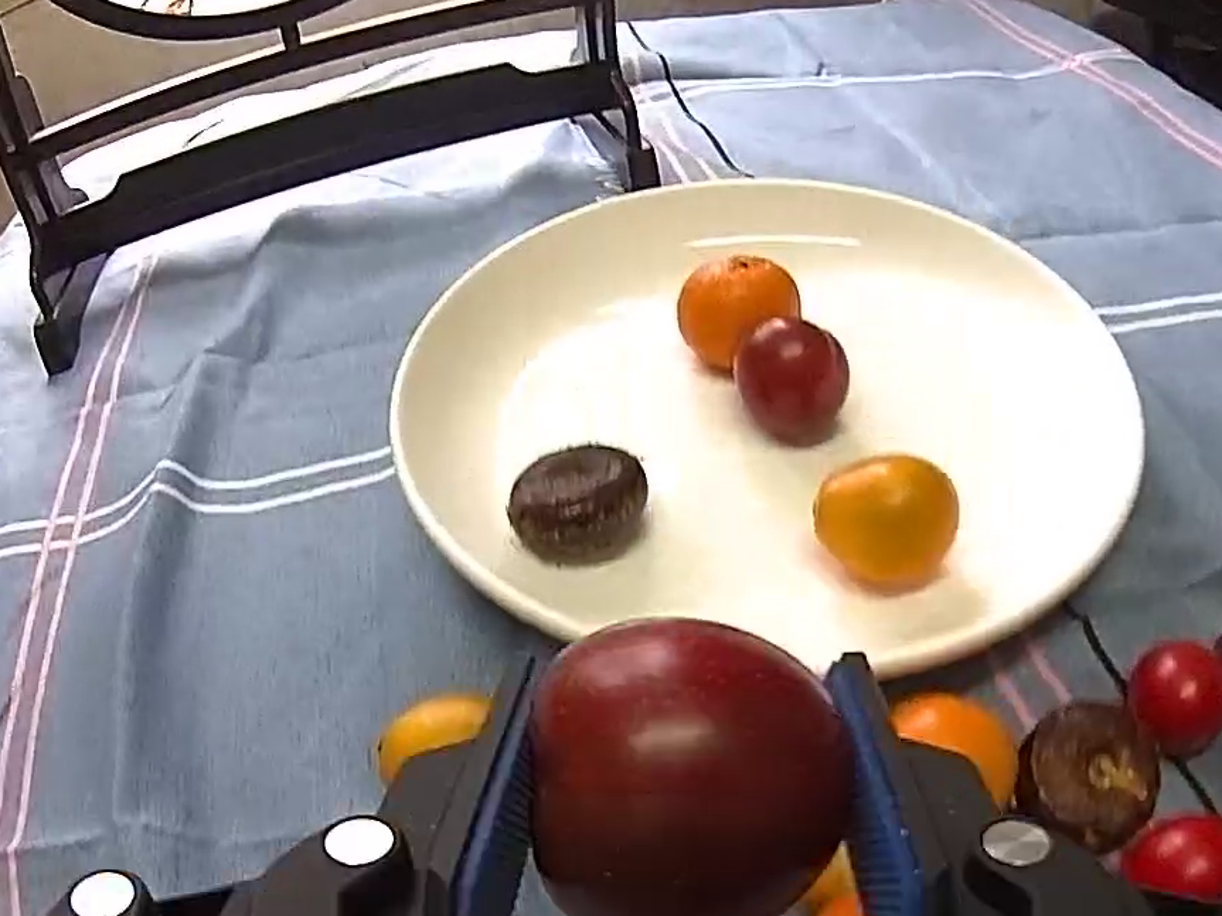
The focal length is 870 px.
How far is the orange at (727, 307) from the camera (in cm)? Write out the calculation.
True size ≈ 4.4 cm
Edge pixels: (686, 340), (781, 266)
Apparent size = √((781 - 686)² + (340 - 266)²) = 120 px
Depth = focal length · true size / apparent size = 870 · 4.4 / 120 = 31.9 cm
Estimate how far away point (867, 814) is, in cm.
9.0
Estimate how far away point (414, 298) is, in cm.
39.3
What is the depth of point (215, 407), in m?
0.328
